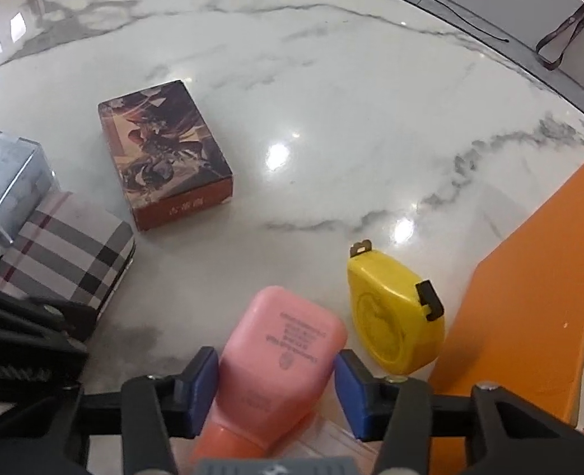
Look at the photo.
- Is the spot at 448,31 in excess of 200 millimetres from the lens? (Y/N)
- Y
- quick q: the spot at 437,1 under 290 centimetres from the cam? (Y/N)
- Y
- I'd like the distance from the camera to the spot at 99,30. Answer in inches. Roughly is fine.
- 12 inches
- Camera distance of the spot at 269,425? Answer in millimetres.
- 134 millimetres
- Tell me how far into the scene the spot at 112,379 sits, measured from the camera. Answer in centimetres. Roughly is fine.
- 18 centimetres
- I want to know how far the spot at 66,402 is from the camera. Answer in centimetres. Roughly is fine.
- 8 centimetres
